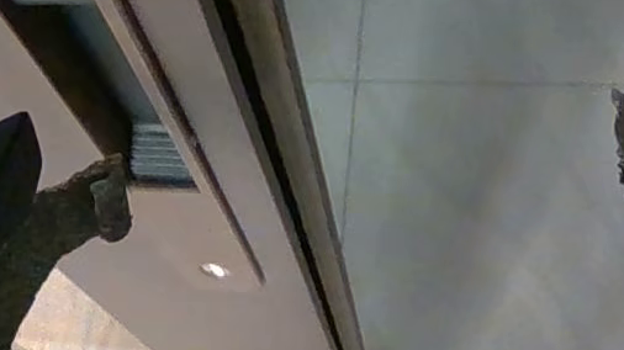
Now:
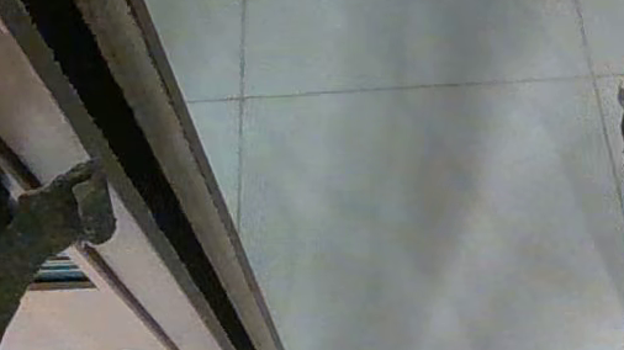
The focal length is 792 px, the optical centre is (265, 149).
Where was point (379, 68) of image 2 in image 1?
[498, 60]
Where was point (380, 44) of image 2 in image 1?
[501, 37]
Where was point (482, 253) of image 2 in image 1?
[594, 256]
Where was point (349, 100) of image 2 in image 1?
[465, 90]
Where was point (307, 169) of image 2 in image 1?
[418, 156]
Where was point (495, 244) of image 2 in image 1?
[607, 249]
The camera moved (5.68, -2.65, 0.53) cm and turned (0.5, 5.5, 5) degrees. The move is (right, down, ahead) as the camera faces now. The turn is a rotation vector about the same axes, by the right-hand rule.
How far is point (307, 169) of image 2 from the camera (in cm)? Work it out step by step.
In image 1: (418, 156)
Lens distortion: small
Without the rotation = (418, 156) rotated by (-0.5, -5.5, -5) degrees = (341, 153)
Shift in x = 341 − 307 = 34 px
Pixels from centre = 341 − 265 = 76 px
Depth = (focal length × move right − pixels from centre × move ahead) / shift = (792 × 5.68 − 76 × 0.53) / 34 = (4498.56 − 40.28) / 34 = 4458.28 / 34 = 131.1 cm
